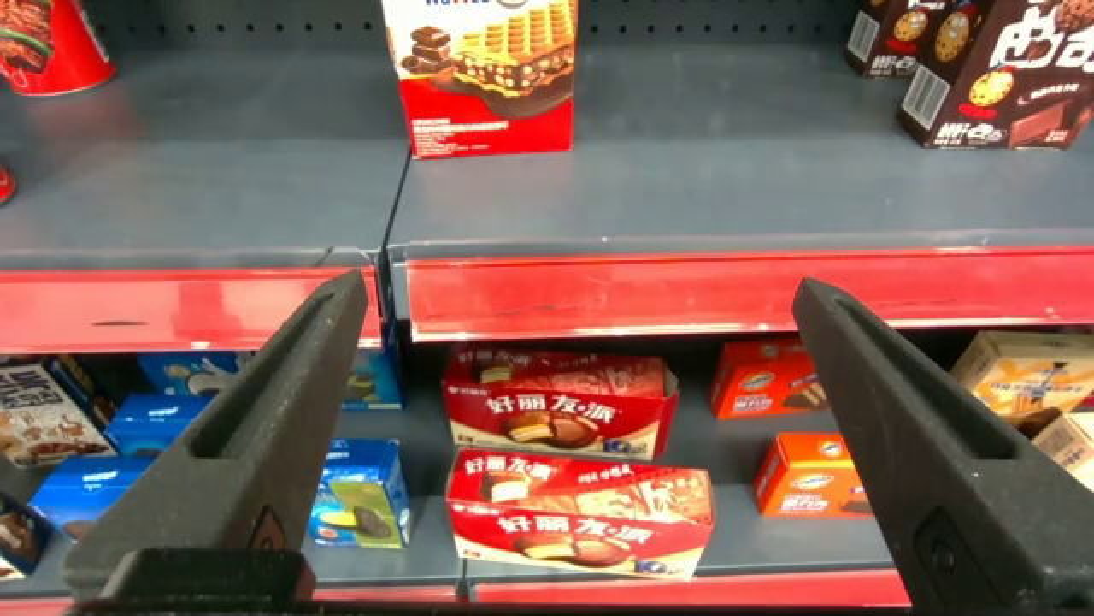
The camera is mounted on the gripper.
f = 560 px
In a per-half count of items, which half's total, right or left, does the red shelf lip not add to?
Right

If the camera wanted to lean toward the red shelf lip, which way would it lean, left or right?
Left

